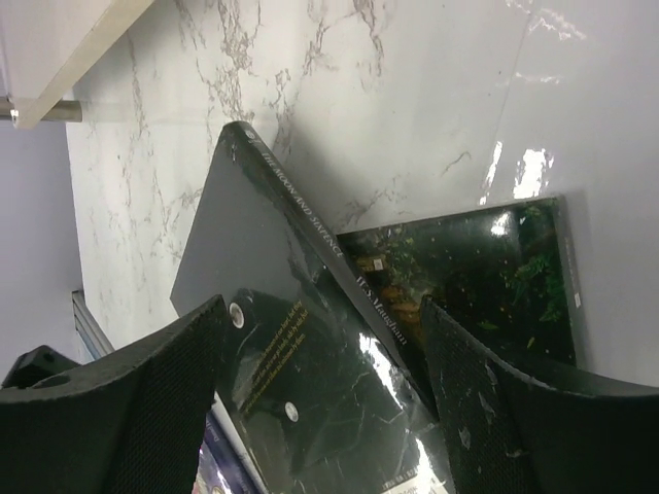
### If the green-gold book at (495,265) slides right in the image, does the sideways gap between it and the black book at (331,417) get smaller?
no

### If y grows downward from the top of the photo, does the black book at (331,417) have a bigger y than the green-gold book at (495,265)?
yes

### If this image were mirrored top-to-bottom, would the green-gold book at (495,265) then be to the right or left of the black book at (331,417)?
right

